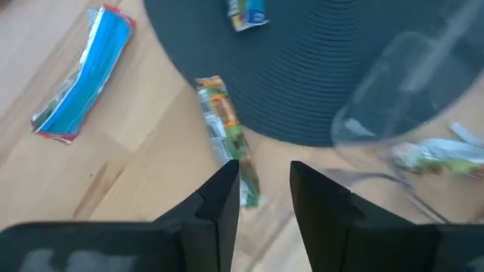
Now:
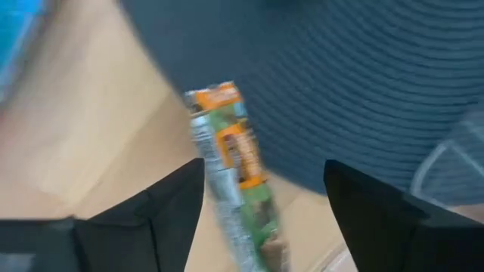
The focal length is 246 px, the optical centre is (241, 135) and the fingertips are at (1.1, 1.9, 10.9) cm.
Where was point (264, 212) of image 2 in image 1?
[238, 140]
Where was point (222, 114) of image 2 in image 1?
[213, 89]
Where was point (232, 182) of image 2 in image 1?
[220, 125]
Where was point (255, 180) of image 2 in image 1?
[232, 122]
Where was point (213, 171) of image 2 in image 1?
[210, 117]
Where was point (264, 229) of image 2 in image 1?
[239, 150]
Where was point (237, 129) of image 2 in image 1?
[221, 97]
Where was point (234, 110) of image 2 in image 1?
[219, 88]
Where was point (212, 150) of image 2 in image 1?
[209, 107]
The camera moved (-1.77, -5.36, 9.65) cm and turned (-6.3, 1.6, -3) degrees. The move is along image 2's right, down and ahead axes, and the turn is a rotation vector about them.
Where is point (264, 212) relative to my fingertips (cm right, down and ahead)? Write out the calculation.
In image 1: (238, 140)
Lens distortion: small
With the camera's turn undone = (238, 140) rotated by (6.3, -1.6, 3) degrees = (232, 113)
Parallax in y = 113 - 212 = -99 px
Pixels from centre = 113 - 135 = -22 px
Depth = (focal length · move down - pixels from centre · move ahead) / parallax = (246 · (-5.36) - (-22) · 9.65) / (-99) = (-1318.56 - (-212.3)) / (-99) = -1106.26 / (-99) = 11.2 cm
Right of the camera = (x - centre x) · depth / focal length = (264 - 241) · 11.2 / 246 = 1.0 cm
Down from the camera = (y - centre y) · depth / focal length = (212 - 135) · 11.2 / 246 = 3.5 cm
Offset = (right, down, depth) - fingertips = (1.0, 3.5, 11.2) - (1.1, 1.9, 10.9) = (-0.1, 1.6, 0.3) cm
Between the fingers? maybe
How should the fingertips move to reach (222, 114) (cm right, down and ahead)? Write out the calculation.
In image 1: (213, 89)
Lens distortion: small
With the camera's turn undone = (213, 89) rotated by (6.3, -1.6, 3) degrees = (208, 58)
Parallax in y = 58 - 114 = -56 px
Pixels from centre = 58 - 135 = -77 px
Depth = (focal length · move down - pixels from centre · move ahead) / parallax = (246 · (-5.36) - (-77) · 9.65) / (-56) = (-1318.56 - (-743.05)) / (-56) = -575.51 / (-56) = 10.3 cm
Right of the camera = (x - centre x) · depth / focal length = (222 - 241) · 10.3 / 246 = -0.8 cm
Down from the camera = (y - centre y) · depth / focal length = (114 - 135) · 10.3 / 246 = -0.9 cm
Offset = (right, down, depth) - fingertips = (-0.8, -0.9, 10.3) - (1.1, 1.9, 10.9) = (-1.9, -2.8, -0.6) cm
Between the fingers? no
